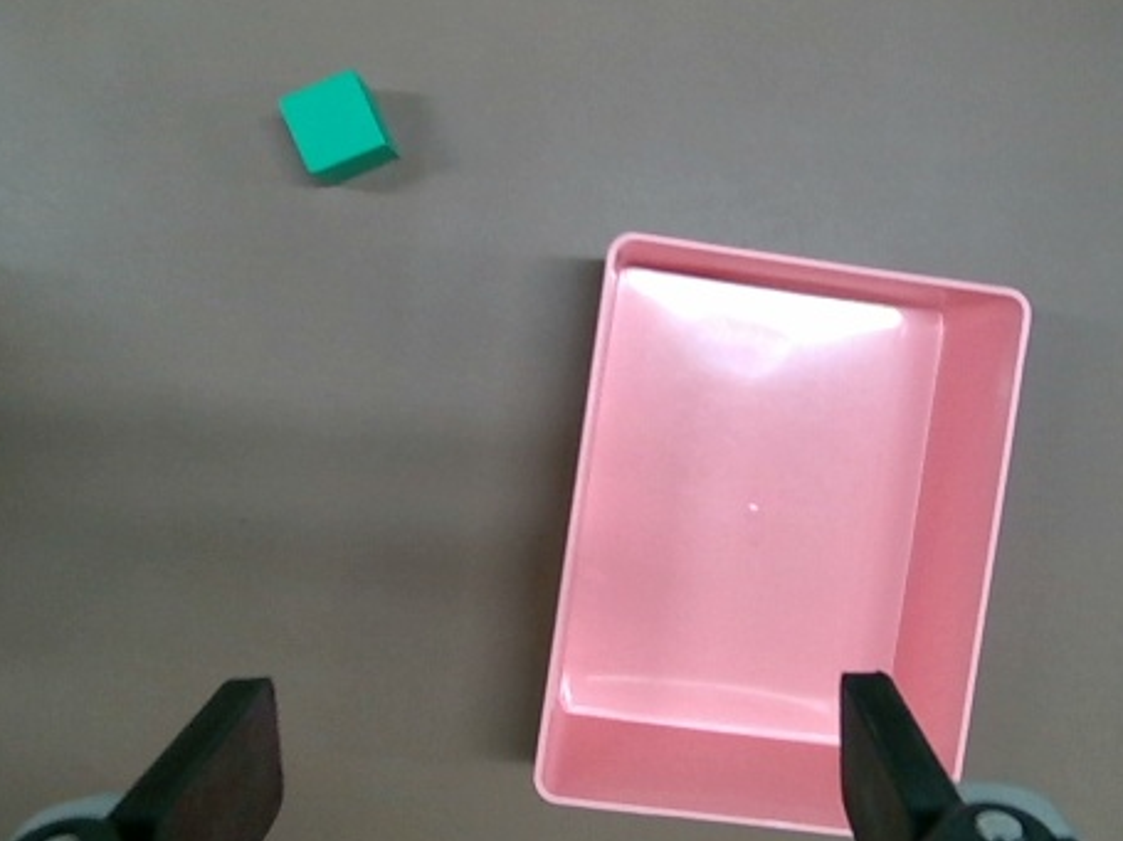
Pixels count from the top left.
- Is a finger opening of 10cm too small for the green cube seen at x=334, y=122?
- no
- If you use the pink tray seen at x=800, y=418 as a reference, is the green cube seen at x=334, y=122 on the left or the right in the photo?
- left
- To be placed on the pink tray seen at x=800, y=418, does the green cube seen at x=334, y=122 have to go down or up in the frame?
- down
